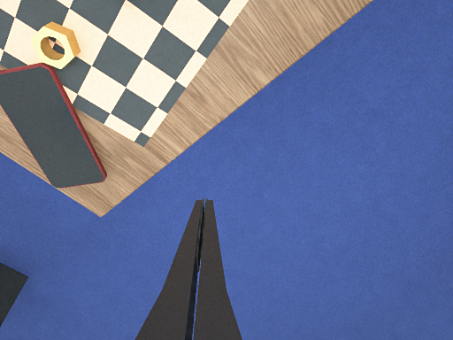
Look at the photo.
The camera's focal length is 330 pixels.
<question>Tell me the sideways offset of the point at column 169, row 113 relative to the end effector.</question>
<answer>0.053 m left.</answer>
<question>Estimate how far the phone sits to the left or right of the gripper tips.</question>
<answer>Something like 0.177 m left.</answer>
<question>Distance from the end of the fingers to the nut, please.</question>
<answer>Approximately 0.253 m.</answer>
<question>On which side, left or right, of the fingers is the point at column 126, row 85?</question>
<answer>My answer: left.</answer>
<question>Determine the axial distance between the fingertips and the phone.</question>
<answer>0.202 m ahead.</answer>
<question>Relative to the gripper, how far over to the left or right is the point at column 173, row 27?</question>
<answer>It's 0.040 m left.</answer>
